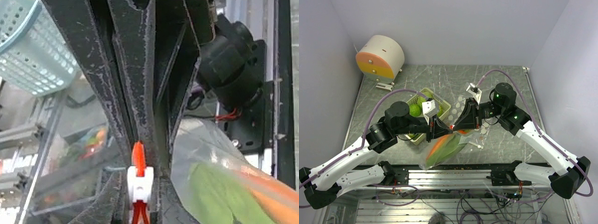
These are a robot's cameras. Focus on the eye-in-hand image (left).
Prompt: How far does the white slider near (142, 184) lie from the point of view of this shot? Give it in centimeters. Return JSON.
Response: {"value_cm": 12.7}

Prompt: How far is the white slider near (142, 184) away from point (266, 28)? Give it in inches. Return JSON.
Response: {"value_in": 22.5}

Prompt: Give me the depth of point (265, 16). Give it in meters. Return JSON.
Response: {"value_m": 0.654}

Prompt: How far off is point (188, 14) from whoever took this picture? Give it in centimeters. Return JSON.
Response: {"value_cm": 17.2}

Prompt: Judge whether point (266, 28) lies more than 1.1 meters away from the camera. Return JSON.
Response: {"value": false}

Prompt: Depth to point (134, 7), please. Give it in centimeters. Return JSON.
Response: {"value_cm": 13.4}

